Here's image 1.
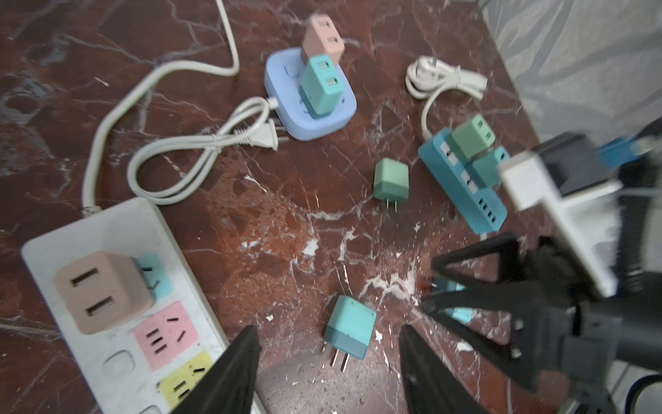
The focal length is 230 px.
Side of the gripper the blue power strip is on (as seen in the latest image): right
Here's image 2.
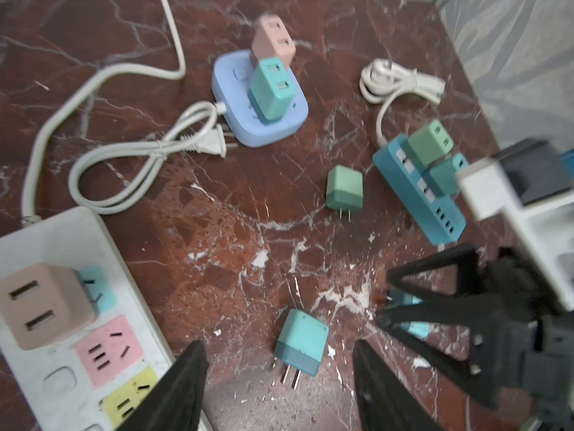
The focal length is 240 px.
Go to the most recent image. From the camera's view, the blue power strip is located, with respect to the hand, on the right.
